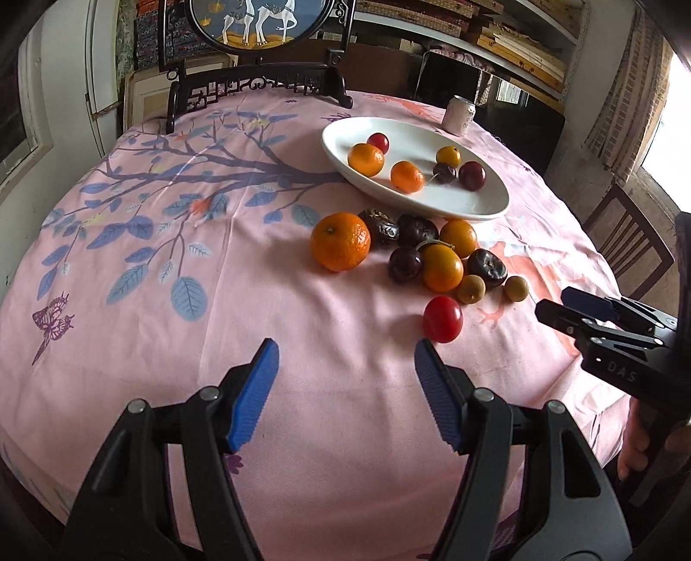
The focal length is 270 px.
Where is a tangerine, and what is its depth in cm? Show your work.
Position in the image: (340, 241)
Opposite edges: (310, 248), (370, 235)
Size in the image = sqrt((370 - 310)^2 + (248 - 235)^2) = 61 px
Real size: about 4.5 cm
Distance from the camera = focal length * real size / size in the image = 270 * 4.5 / 61 = 19.9 cm
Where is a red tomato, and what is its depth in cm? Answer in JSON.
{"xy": [442, 319], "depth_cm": 16.8}
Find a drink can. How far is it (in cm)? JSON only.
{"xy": [460, 115], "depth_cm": 46.8}
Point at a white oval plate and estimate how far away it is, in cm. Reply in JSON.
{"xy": [470, 207], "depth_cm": 29.4}
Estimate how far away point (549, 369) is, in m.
0.173
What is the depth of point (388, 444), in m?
0.128
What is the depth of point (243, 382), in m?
0.081
